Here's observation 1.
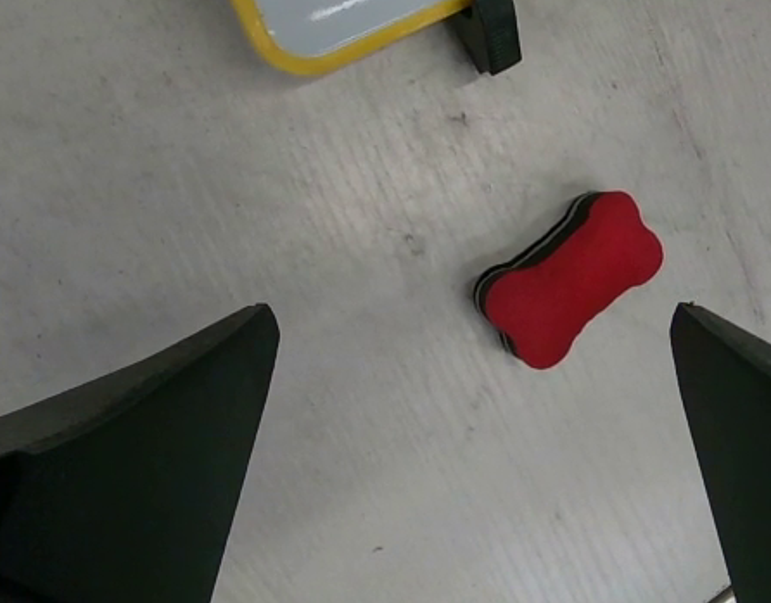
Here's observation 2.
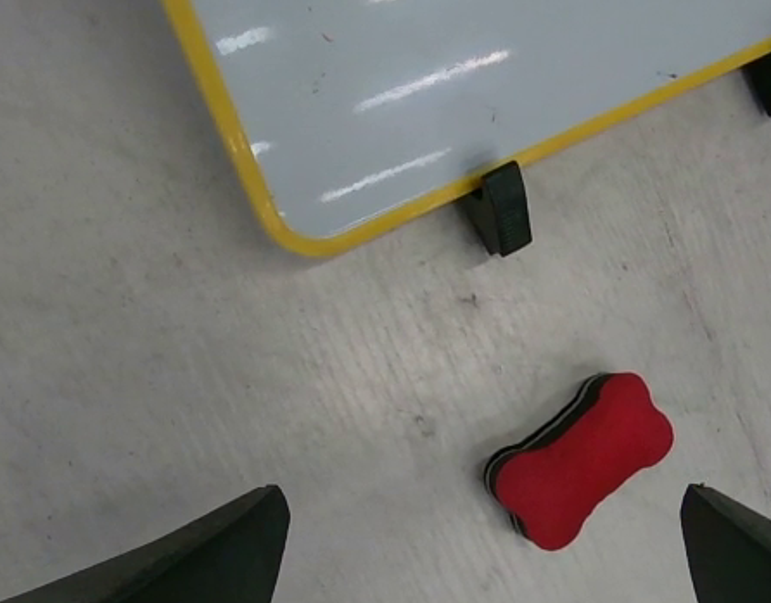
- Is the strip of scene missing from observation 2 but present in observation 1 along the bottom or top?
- bottom
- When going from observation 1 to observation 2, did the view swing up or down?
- up
